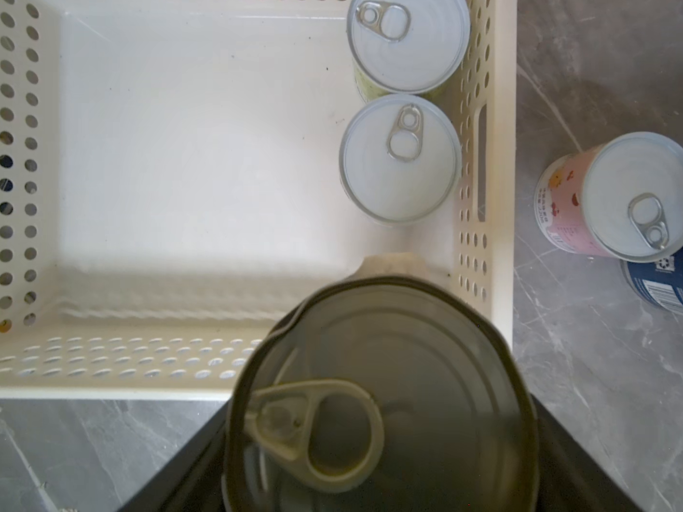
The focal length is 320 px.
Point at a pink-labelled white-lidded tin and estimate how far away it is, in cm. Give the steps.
Position in the image: (616, 195)
Edge pixels: (599, 145), (641, 262)
Apparent span = sqrt((641 - 599)^2 + (262 - 145)^2) = 124 px
Real span ≈ 7.2 cm
Distance = focal length * real span / apparent span = 320 * 7.2 / 124 = 18.6 cm
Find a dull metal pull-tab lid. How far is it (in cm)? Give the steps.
Position in the image: (651, 225)
Edge pixels: (637, 195), (664, 248)
Apparent span = sqrt((664 - 637)^2 + (248 - 195)^2) = 59 px
Real span ≈ 3.5 cm
Distance = focal length * real span / apparent span = 320 * 3.5 / 59 = 19.0 cm
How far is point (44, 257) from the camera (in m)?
0.24
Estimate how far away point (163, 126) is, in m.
0.26
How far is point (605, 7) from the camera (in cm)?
26.0
